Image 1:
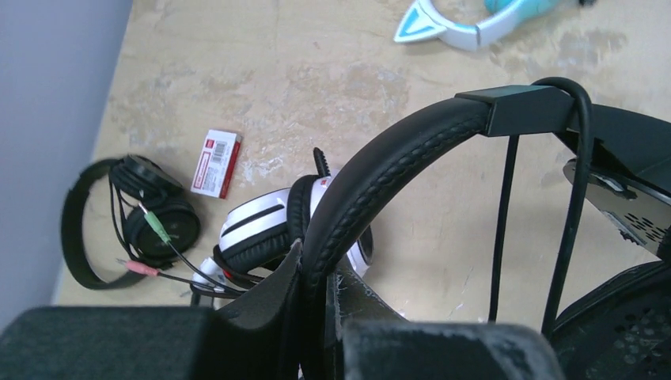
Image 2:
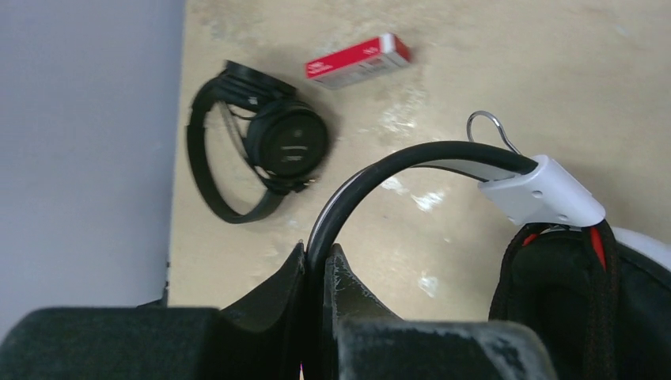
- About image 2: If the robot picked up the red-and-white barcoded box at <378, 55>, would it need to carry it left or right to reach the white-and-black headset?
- right
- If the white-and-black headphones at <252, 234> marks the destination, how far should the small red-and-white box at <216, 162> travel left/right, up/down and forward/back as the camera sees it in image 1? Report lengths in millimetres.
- right by 70mm, down by 68mm, back by 112mm
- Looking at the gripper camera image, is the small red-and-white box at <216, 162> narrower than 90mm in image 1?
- yes
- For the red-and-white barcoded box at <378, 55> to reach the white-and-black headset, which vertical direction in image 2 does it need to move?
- down
